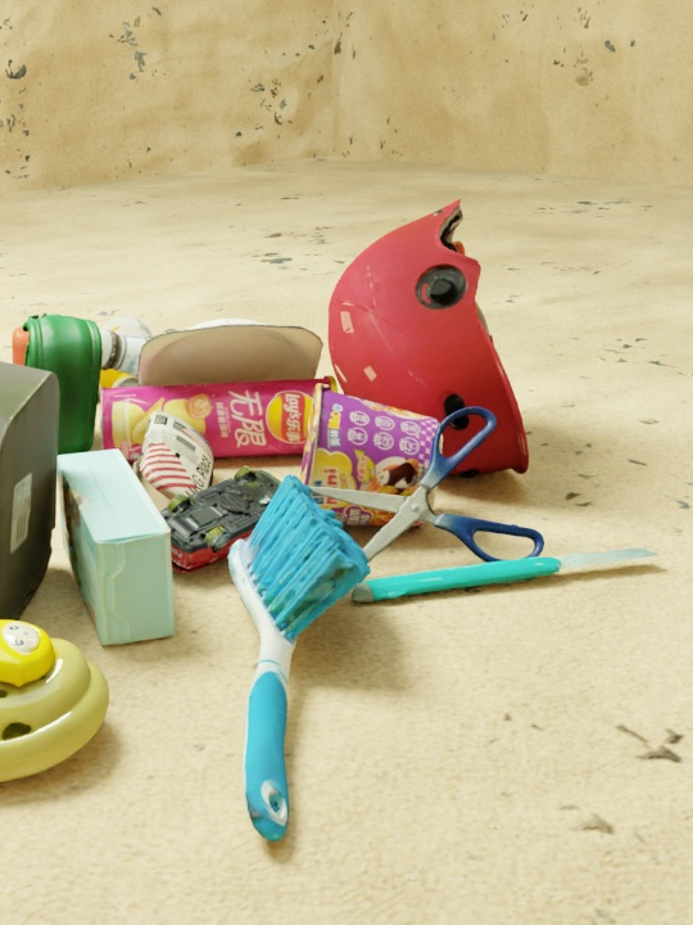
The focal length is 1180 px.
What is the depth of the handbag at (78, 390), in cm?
108.8
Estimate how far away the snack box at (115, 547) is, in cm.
81.1
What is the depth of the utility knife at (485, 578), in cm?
80.5
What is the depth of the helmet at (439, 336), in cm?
100.6
